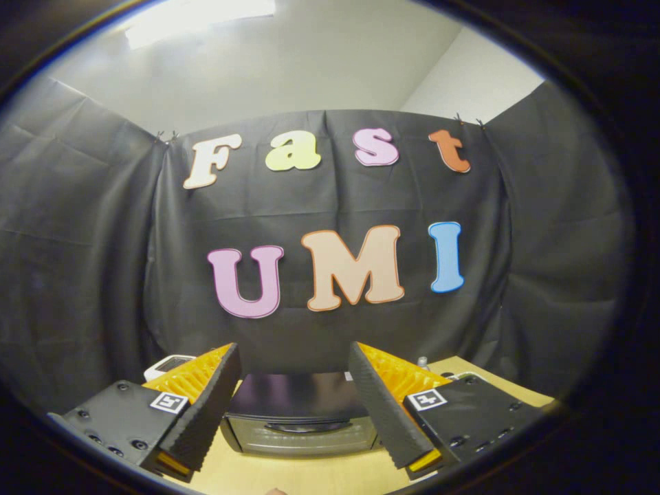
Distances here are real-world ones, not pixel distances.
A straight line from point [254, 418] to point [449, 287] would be 842 millimetres long.
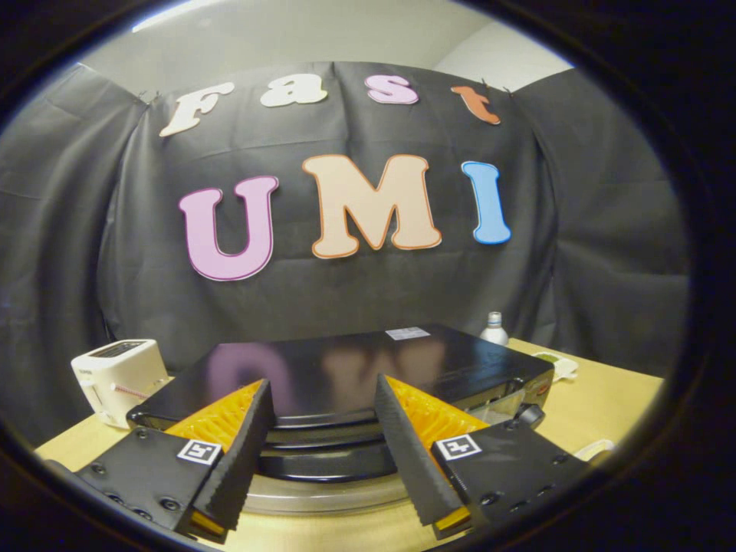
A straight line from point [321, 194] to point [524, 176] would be 783 millimetres long.
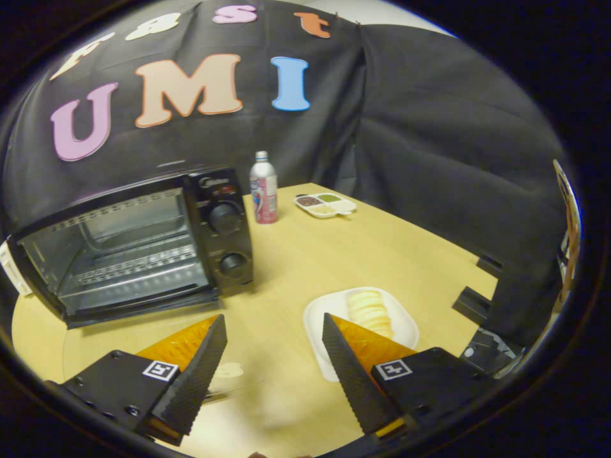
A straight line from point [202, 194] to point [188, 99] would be 566 millimetres long.
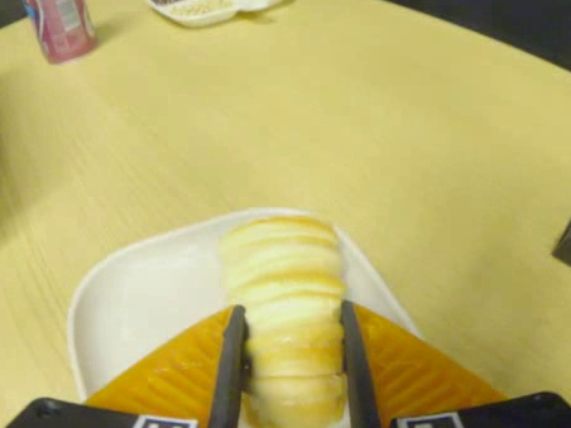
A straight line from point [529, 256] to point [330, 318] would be 126 millimetres long.
